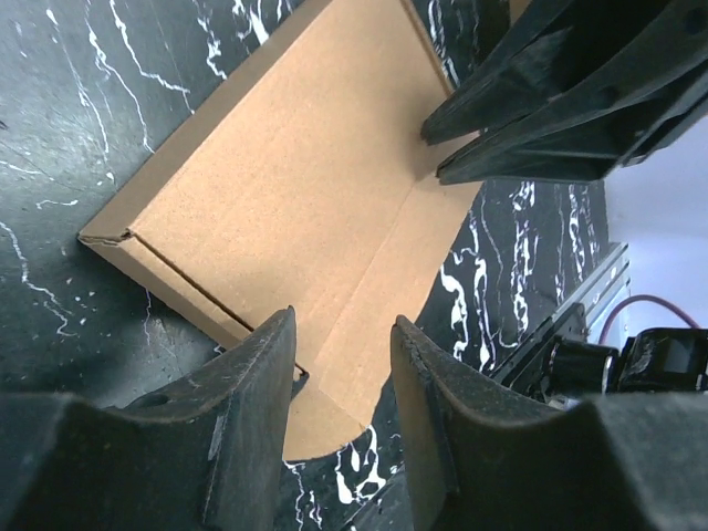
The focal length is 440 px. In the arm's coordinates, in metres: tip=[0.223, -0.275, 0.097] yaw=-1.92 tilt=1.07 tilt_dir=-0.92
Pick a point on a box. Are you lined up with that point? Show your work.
Box: at (293, 194)
Going straight down, the gripper lands at: (219, 301)
Error right in the image ~ 0.005 m
Error up in the image ~ 0.048 m
Image right, in the arm's axes = (cos(yaw), sin(yaw)) = (cos(-1.92), sin(-1.92)) = (-0.342, -0.940)
Image up, in the arm's axes = (-sin(yaw), cos(yaw)) = (0.940, -0.342)
Move = error right * image right + error up * image up = 0.005 * (-0.342, -0.940) + 0.048 * (0.940, -0.342) = (0.043, -0.021) m
New position = tip + move = (0.223, -0.275) + (0.043, -0.021) = (0.266, -0.296) m
Length of the move = sqrt(0.043**2 + (-0.021)**2) = 0.048 m
Lined up (within 0.02 m)? 0.048 >= 0.02, so no
